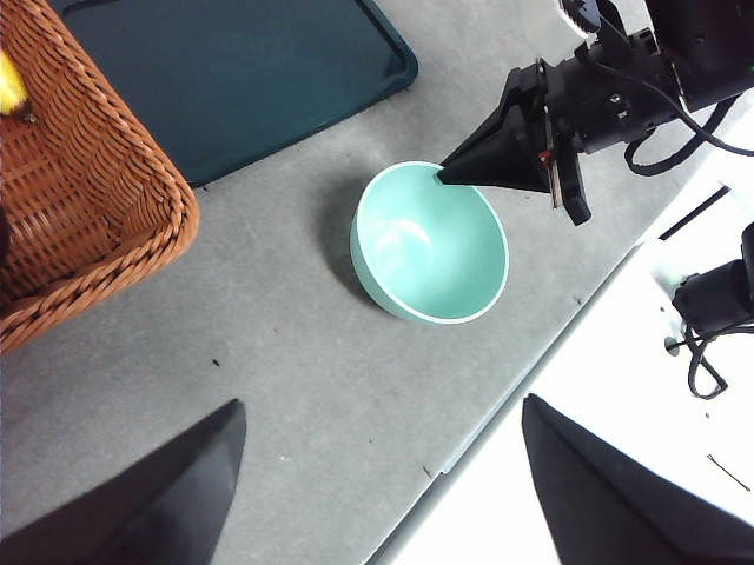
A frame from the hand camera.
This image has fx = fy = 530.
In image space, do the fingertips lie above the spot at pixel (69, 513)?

Yes.

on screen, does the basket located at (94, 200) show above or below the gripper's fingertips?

Above.

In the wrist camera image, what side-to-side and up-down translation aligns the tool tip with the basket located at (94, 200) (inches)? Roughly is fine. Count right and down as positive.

-7, 0

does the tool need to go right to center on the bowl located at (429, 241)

Yes.

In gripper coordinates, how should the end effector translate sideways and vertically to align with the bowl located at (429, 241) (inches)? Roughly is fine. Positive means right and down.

1, 2

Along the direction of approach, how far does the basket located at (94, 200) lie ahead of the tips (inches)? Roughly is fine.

9

